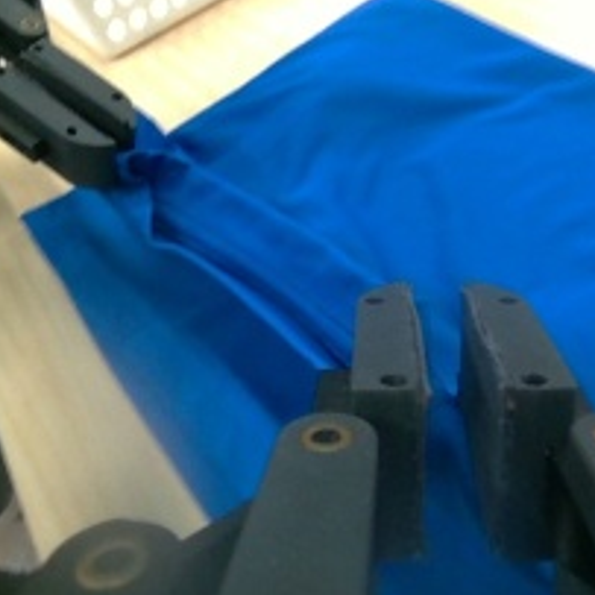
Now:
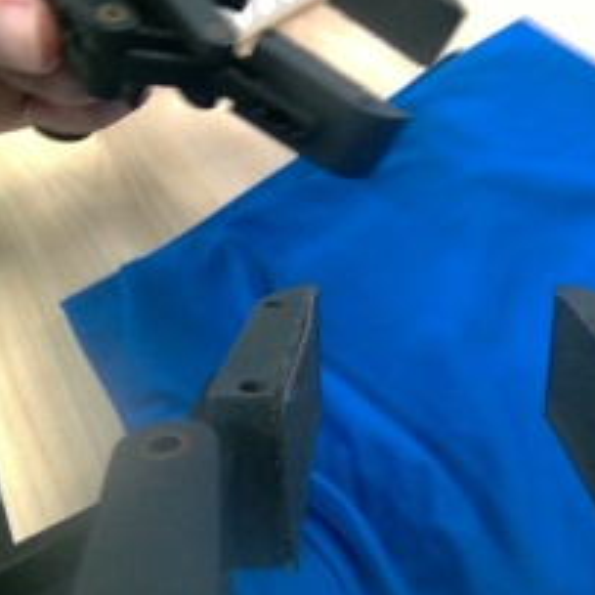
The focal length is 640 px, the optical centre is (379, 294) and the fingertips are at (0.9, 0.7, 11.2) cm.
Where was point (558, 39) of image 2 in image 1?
out of view
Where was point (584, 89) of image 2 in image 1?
[443, 27]
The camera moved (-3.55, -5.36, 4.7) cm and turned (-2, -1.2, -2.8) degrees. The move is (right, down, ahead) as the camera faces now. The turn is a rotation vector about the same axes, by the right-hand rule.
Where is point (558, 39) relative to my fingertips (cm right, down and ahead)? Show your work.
Match in image 1: out of view, so can't triangulate
Depth ≈ 25.9 cm
Right of the camera = (x − centre x) × depth / focal length = (558 − 379) × 25.9 / 640 = 7.2 cm
Down from the camera = (y − centre y) × depth / focal length = (39 − 294) × 25.9 / 640 = -10.3 cm
From the fingertips = (right, down, depth) − fingertips = (7.2, -10.3, 25.9) − (0.9, 0.7, 11.2) = (6.3, -11.0, 14.7) cm
If I closed now, would that point be between the fingertips? no
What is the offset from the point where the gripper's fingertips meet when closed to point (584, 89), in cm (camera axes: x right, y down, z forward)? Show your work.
Match in image 1: (443, 27)
Lens distortion: small
Without the rotation = (443, 27) rotated by (2, 1.2, 2.8) degrees = (471, 4)
Parallax in x = 471 − 584 = -113 px
Pixels from centre = 471 − 379 = 92 px
Depth = (focal length × move right − pixels from centre × move ahead) / parallax = (640 × (-3.55) − 92 × 4.7) / (-113) = (-2272 − 432.4) / (-113) = -2704.4 / (-113) = 23.9 cm
Right of the camera = (x − centre x) × depth / focal length = (584 − 379) × 23.9 / 640 = 7.7 cm
Down from the camera = (y − centre y) × depth / focal length = (89 − 294) × 23.9 / 640 = -7.7 cm
From the fingertips = (right, down, depth) − fingertips = (7.7, -7.7, 23.9) − (0.9, 0.7, 11.2) = (6.8, -8.4, 12.7) cm
If I closed now, would that point be between the fingertips? no
